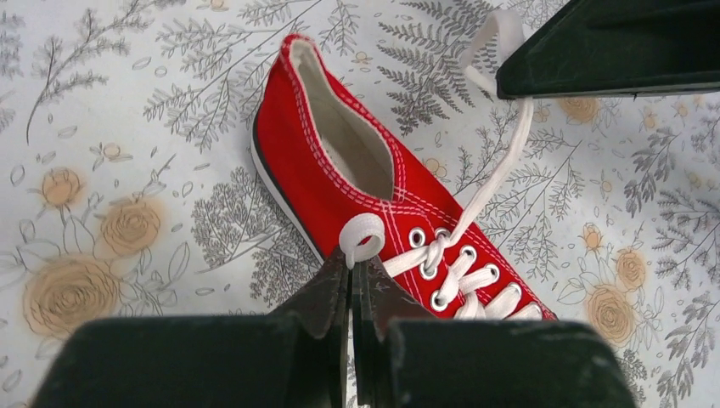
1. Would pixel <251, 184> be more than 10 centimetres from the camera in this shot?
yes
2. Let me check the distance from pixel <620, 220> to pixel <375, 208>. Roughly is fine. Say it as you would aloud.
twenty-three centimetres
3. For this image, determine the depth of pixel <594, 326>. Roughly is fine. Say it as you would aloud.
twenty-five centimetres
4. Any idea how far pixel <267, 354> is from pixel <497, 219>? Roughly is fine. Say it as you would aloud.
twenty-four centimetres
